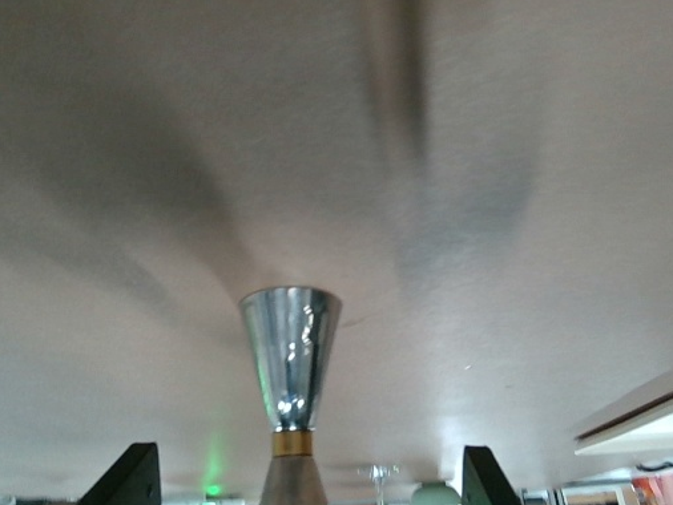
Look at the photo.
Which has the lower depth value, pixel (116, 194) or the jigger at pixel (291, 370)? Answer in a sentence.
Depth-wise, of pixel (116, 194) and the jigger at pixel (291, 370), the nearer is pixel (116, 194).
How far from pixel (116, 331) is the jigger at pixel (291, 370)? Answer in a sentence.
The vector from the jigger at pixel (291, 370) to pixel (116, 331) has a length of 83 millimeters.
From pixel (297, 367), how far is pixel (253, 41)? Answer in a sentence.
Measured point to point, pixel (297, 367) and pixel (253, 41) are 120 millimeters apart.
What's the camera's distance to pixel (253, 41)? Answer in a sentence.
The distance from the camera to pixel (253, 41) comes out to 93 millimeters.
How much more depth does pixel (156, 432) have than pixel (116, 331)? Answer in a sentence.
Along the optical axis, pixel (156, 432) lies beyond pixel (116, 331) by 204 millimeters.
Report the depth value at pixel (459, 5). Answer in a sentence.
The range from the camera to pixel (459, 5) is 89 millimeters.
